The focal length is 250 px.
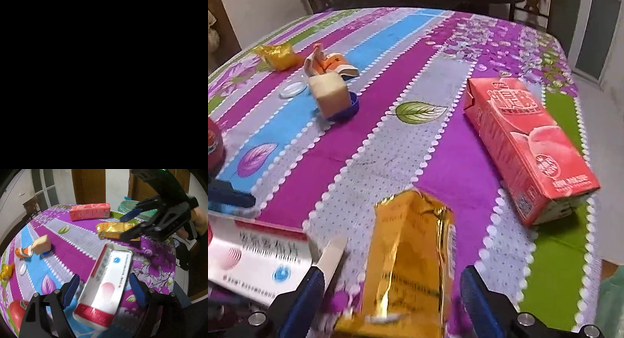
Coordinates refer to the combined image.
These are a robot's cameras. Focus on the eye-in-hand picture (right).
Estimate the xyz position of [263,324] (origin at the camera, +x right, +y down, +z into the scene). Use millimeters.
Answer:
(-52, 51, 59)

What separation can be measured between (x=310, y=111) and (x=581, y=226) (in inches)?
11.71

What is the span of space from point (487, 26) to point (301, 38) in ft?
1.358

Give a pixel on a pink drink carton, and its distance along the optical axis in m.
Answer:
(529,149), 0.167 m

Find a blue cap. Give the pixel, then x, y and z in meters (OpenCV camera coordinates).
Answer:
(353, 107), at (-0.062, -0.064, 0.241)

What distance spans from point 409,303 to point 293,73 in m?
0.374

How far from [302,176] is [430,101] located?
15.5cm

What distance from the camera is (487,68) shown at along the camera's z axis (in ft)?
1.051

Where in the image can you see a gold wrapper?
[278, 53]

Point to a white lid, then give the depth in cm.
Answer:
[292, 89], 30.2 cm

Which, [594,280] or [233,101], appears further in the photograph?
[233,101]

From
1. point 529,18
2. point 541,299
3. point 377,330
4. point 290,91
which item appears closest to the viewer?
point 377,330

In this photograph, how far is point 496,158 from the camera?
0.193 m

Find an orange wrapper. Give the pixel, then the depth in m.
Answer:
(328,63), 0.311 m

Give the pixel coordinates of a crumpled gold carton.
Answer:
(409, 277)

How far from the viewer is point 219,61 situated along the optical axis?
1146 mm

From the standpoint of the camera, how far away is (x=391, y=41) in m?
0.391

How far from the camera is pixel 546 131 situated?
181 millimetres

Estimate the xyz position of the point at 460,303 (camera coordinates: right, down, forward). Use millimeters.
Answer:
(29, 81, 135)

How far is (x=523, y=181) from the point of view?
6.35 inches

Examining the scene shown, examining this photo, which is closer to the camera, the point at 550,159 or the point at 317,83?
the point at 550,159

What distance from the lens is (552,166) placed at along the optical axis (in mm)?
158

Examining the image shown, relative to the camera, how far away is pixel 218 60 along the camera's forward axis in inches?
44.75
